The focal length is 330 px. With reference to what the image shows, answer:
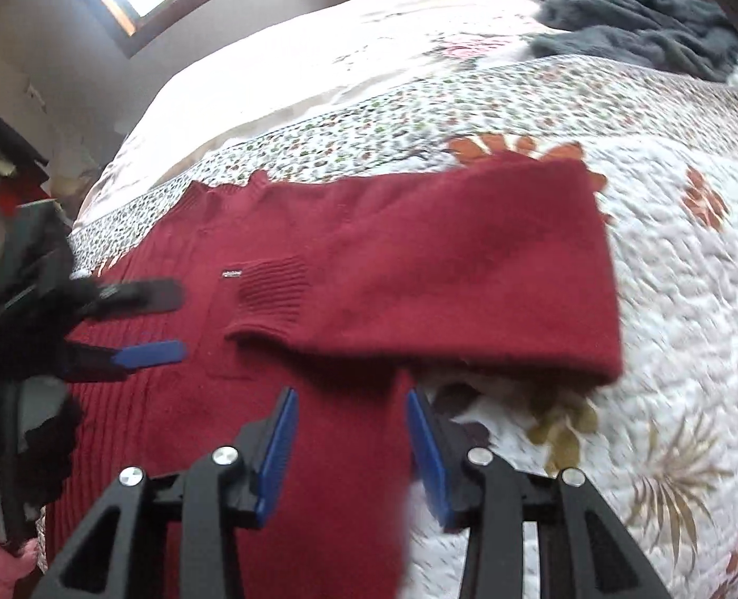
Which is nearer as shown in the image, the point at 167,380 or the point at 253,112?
the point at 167,380

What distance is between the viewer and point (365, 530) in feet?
0.467

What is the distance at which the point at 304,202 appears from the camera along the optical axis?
30.3 cm

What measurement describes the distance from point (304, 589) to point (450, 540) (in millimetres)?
99

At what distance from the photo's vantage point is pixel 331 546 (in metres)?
0.147

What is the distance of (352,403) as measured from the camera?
189 millimetres

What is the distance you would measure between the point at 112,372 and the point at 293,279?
0.167 metres

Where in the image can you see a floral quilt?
[667,267]

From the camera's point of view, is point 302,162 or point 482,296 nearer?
point 482,296

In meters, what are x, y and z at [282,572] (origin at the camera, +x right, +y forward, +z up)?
(-0.053, 0.146, -0.174)

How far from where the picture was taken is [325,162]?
0.354 metres

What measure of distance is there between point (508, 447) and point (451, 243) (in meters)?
0.119

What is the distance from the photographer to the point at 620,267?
0.559 ft

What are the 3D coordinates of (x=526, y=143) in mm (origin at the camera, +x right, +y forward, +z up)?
(143, 243, 142)

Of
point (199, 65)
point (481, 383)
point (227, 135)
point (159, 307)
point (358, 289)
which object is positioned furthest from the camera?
point (199, 65)

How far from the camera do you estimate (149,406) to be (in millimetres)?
234

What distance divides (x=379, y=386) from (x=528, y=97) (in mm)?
340

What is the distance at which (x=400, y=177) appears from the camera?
27.3 centimetres
